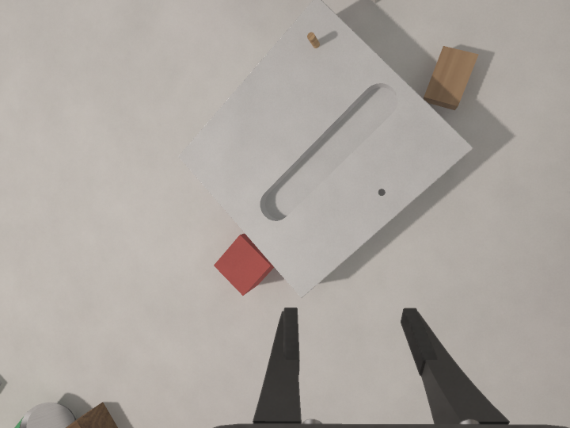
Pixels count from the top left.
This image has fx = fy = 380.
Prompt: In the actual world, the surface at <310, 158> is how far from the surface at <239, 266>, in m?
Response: 0.099

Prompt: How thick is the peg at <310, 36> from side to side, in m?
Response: 0.005

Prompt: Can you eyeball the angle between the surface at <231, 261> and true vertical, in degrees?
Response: 90

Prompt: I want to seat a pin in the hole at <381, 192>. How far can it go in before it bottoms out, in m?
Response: 0.007

